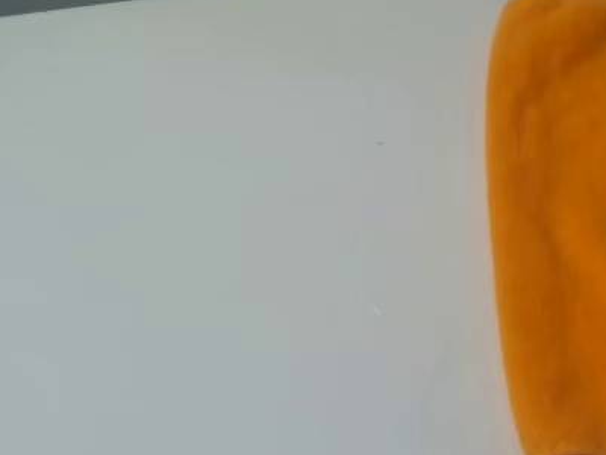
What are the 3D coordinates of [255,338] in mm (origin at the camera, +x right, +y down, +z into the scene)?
(-24, 55, 452)

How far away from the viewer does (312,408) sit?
421 mm

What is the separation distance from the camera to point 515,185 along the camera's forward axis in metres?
0.49

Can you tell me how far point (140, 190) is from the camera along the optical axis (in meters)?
0.53

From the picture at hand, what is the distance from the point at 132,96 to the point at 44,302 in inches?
6.55

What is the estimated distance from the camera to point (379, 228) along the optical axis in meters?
0.49

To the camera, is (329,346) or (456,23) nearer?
(329,346)

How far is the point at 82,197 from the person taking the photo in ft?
1.74

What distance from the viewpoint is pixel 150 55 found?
619mm

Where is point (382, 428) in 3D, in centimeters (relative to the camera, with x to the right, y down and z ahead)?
(3.6, 9.1, 41.1)

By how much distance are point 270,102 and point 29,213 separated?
158mm

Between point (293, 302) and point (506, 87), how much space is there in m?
0.19

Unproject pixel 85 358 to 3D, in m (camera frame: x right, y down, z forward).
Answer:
(-0.106, 0.064, 0.453)

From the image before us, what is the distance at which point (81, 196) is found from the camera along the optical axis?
53.3cm

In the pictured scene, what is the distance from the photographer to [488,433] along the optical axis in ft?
1.33

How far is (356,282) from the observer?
0.47m

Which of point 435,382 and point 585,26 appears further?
point 585,26

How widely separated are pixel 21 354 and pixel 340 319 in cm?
15.7

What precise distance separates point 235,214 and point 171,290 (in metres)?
0.06

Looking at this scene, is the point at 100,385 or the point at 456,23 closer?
the point at 100,385

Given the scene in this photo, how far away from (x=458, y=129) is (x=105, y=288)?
222mm
